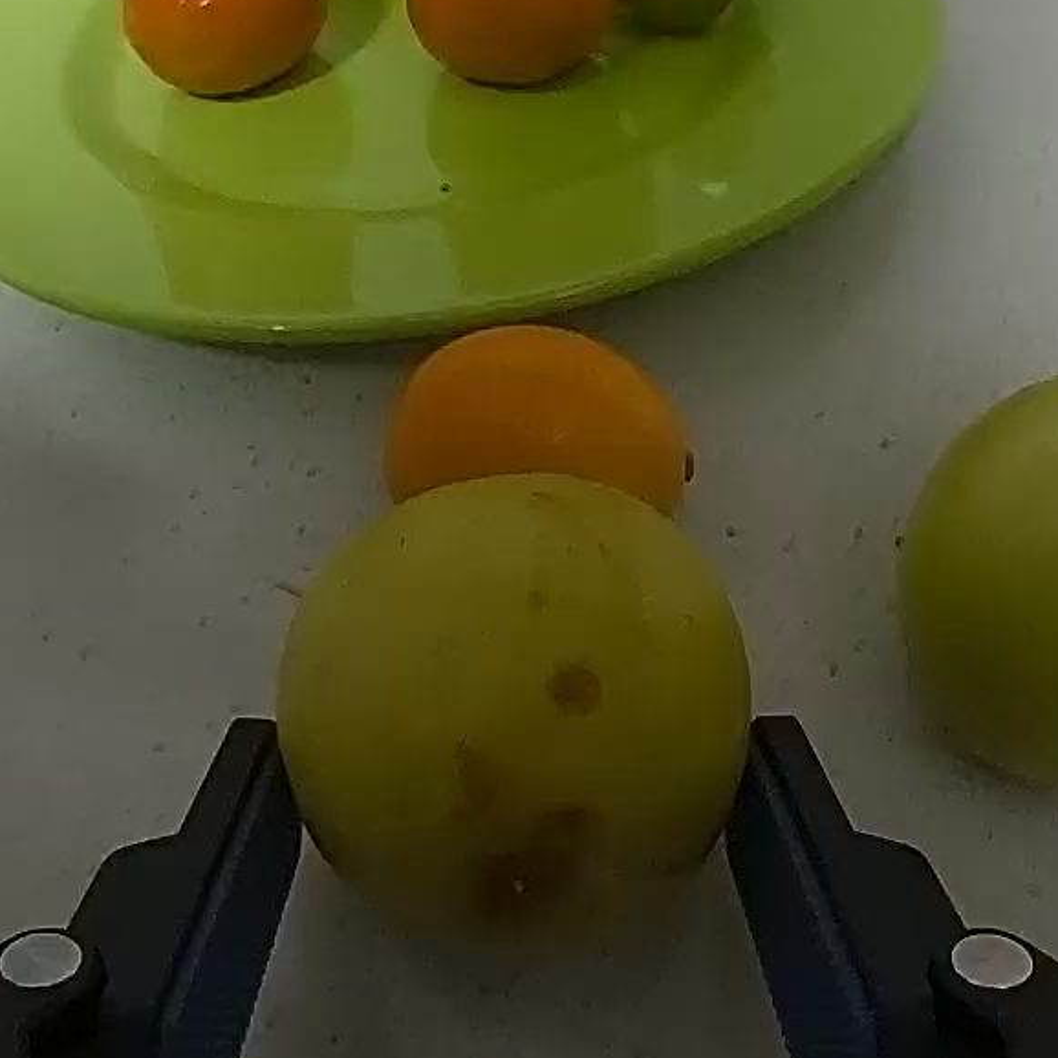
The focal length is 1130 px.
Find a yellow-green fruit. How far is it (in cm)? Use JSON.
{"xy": [517, 694], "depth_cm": 9.4}
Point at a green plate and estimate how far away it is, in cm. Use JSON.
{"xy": [59, 172], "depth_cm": 20.0}
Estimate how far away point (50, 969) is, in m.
0.073
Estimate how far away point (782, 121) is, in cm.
18.9
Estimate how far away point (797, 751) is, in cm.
10.5
